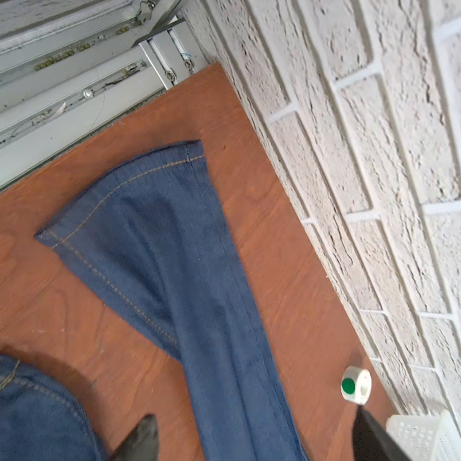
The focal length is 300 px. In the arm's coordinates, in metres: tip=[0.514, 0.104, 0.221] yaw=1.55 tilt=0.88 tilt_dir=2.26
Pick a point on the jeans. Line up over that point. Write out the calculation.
Jeans: pixel (142, 239)
Going straight down, the gripper lands at: (82, 333)
Offset right in the image: about 0.045 m
Offset up in the image: about 0.075 m
Image right, in the arm's axes = (cos(yaw), sin(yaw)) = (cos(1.55), sin(1.55)) = (0.021, 1.000)
Image up, in the arm's axes = (-sin(yaw), cos(yaw)) = (-1.000, 0.021)
Move = offset right * image right + offset up * image up = 0.045 * (0.021, 1.000) + 0.075 * (-1.000, 0.021) = (-0.074, 0.047) m
Target = tip + move = (0.514, 0.104) + (-0.074, 0.047) = (0.440, 0.151) m
Length of the move = sqrt((-0.074)^2 + 0.047^2) = 0.088 m
Lined up before moving (within 0.02 m)? 0.088 >= 0.02, so no
